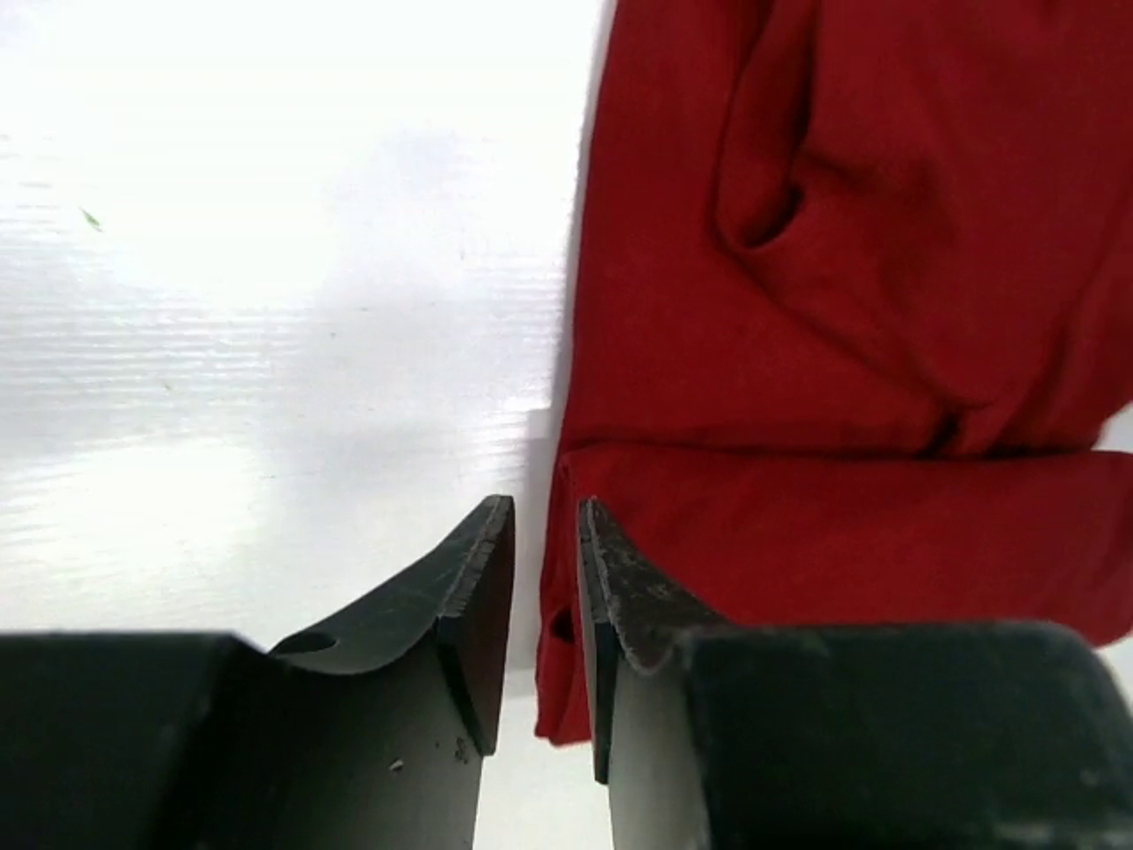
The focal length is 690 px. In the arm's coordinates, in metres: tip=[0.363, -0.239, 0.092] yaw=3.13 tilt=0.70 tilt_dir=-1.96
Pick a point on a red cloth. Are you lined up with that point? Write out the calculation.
Red cloth: pixel (852, 372)
Going straight down, the gripper lands at: (484, 431)
Gap right in the picture ≈ 0.126 m
Gap up in the picture ≈ 0.014 m
Picture right, in the arm's axes = (cos(yaw), sin(yaw)) = (cos(3.13), sin(3.13)) = (-1.000, 0.012)
Picture up, in the arm's axes = (-sin(yaw), cos(yaw)) = (-0.012, -1.000)
Move = gap right × picture right + gap up × picture up = 0.126 × (-1.000, 0.012) + 0.014 × (-0.012, -1.000) = (-0.126, -0.012) m
Goal = tip + move = (0.363, -0.239) + (-0.126, -0.012) = (0.237, -0.251) m
Length of the move = √((-0.126)² + (-0.012)²) = 0.127 m
Lined up (within 0.02 m)? 0.127 ≥ 0.02, so no
